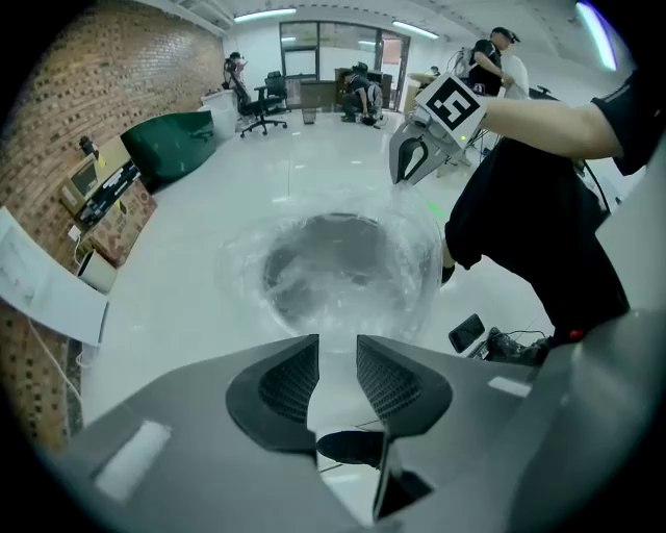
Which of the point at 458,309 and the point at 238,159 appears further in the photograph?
the point at 238,159

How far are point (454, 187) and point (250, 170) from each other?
1610 mm

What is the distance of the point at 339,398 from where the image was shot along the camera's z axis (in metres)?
0.35

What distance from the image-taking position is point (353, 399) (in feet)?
1.16

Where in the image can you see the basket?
(343, 276)

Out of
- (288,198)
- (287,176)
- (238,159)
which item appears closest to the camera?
(288,198)

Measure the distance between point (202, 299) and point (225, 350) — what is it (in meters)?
0.23

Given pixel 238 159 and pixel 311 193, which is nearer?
pixel 311 193

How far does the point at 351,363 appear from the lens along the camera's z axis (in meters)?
0.41

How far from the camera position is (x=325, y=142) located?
4.565 feet

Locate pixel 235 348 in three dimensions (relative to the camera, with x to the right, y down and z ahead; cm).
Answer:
(-31.3, 27.2, 40.9)

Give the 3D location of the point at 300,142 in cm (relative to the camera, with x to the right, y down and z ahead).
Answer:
(-36.9, -125.9, 139.8)

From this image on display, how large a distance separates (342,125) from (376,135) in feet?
2.20

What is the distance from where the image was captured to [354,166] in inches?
41.84

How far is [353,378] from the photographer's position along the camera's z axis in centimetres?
38.5

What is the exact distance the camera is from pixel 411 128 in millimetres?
188

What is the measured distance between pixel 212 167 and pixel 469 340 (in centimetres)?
215.8

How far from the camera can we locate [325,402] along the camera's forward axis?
1.142 feet
